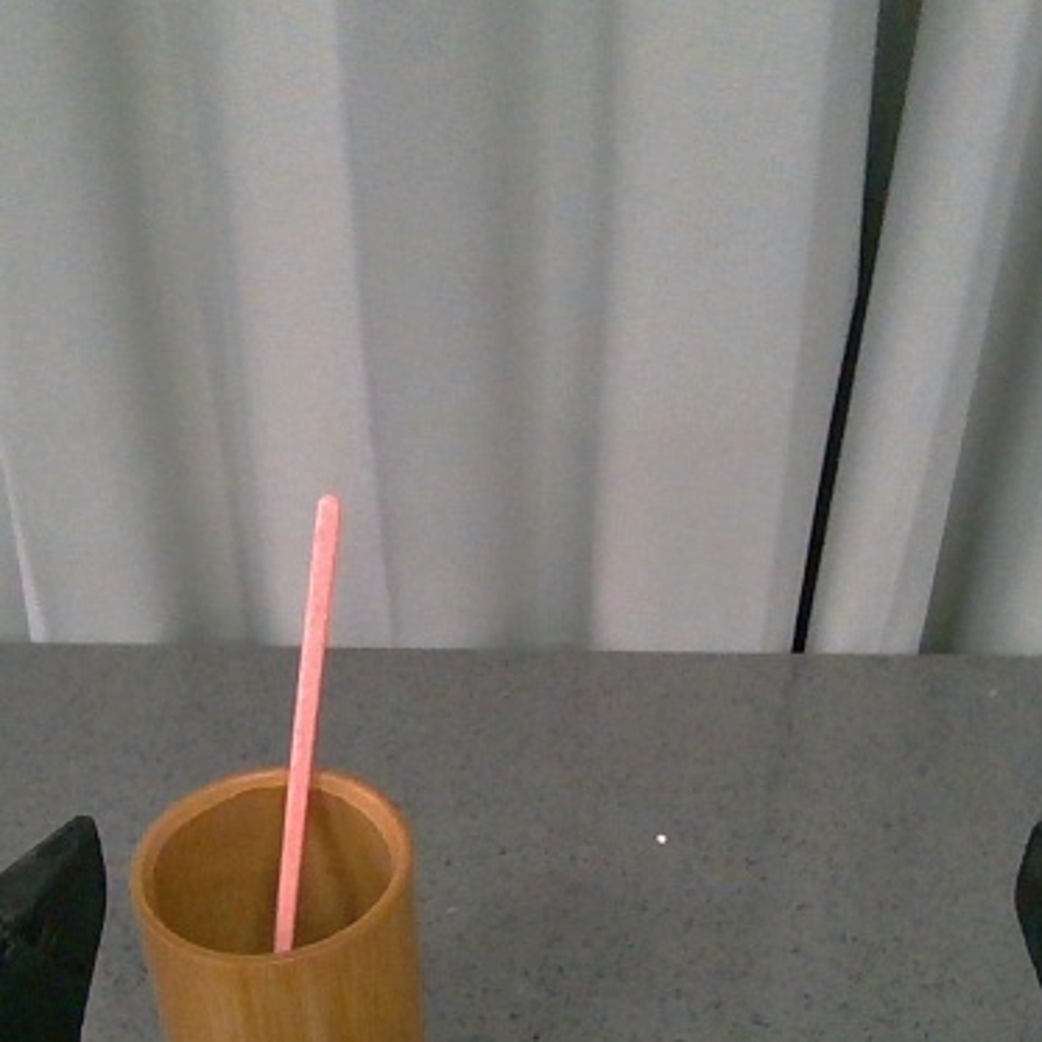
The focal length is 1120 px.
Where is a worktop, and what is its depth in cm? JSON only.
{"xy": [755, 895], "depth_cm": 48.5}
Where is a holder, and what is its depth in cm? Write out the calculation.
Location: (286, 1035)
Endpoints: (159, 1015), (421, 999)
Apparent size = sqrt((421 - 159)^2 + (1015 - 999)^2) = 262 px
Physical size ≈ 7.6 cm
Depth = focal length * physical size / apparent size = 1120 * 7.6 / 262 = 32.5 cm
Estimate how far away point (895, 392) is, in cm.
58.0
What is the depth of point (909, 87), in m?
0.53
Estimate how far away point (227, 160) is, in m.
0.54
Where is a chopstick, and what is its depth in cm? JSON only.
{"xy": [305, 699], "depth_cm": 34.3}
